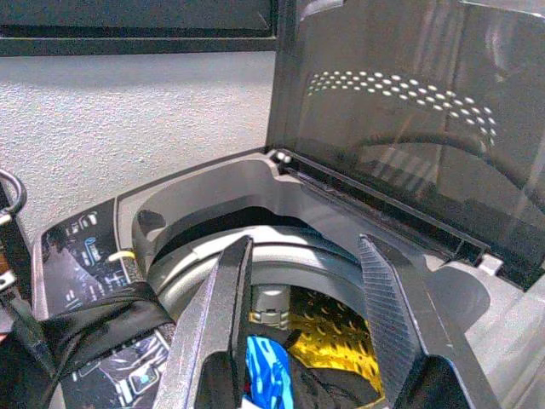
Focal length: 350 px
Can you see whether the spot at pixel (x=51, y=52) or the spot at pixel (x=503, y=369) is farther from the camera? -> The spot at pixel (x=51, y=52), it's more distant.
What's the length of the vector from the spot at pixel (x=493, y=179) to the spot at pixel (x=95, y=176) in centimeters? -> That's roughly 57 cm.
I need to know: is the panel at (x=83, y=262) over 21 cm from the camera? -> Yep
